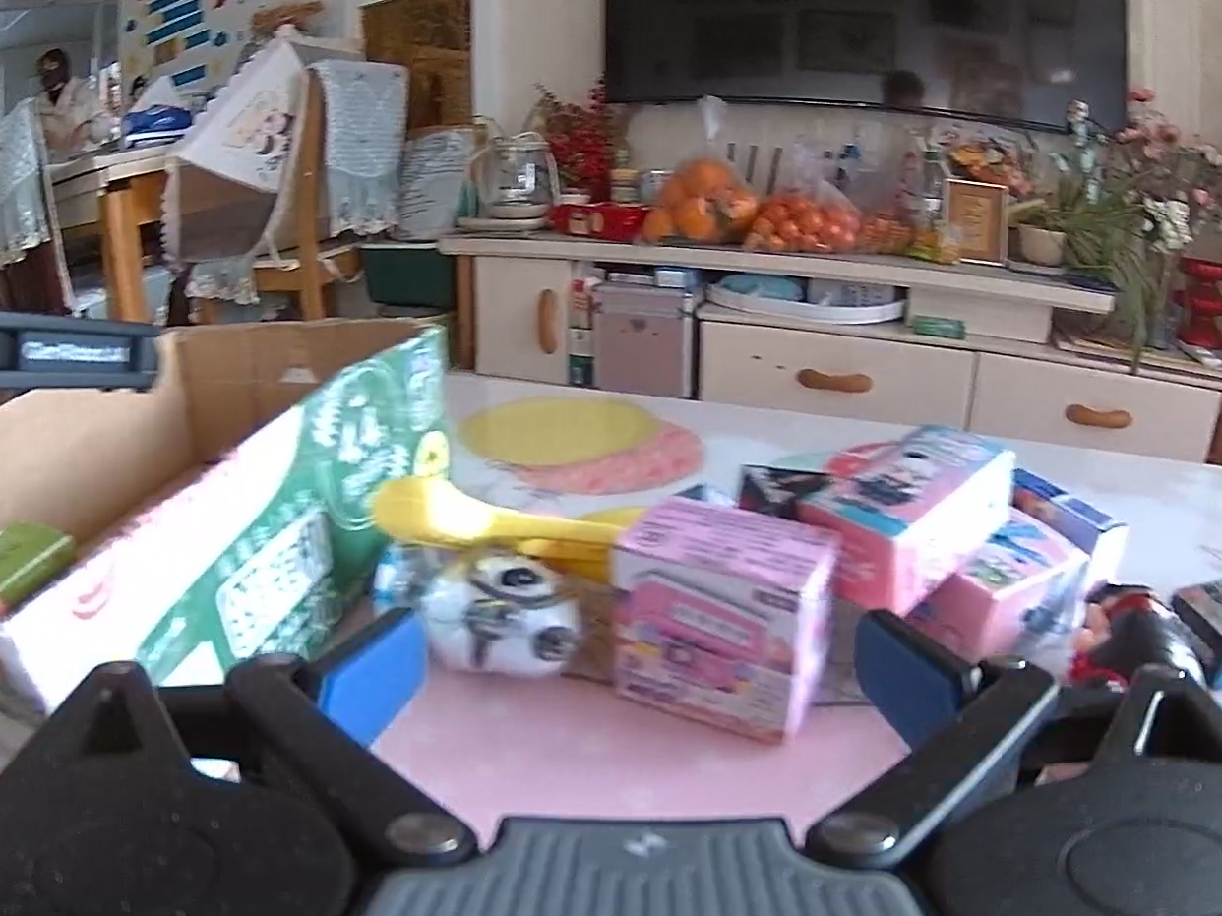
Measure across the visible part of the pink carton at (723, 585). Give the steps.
Actual size: about 7.7 cm
Opposite edges: (694, 719), (740, 509)
Size in the image = sqrt((740 - 694)^2 + (719 - 509)^2) = 215 px
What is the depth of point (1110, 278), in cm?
117.4
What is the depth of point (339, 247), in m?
1.644
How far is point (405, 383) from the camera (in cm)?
34.0
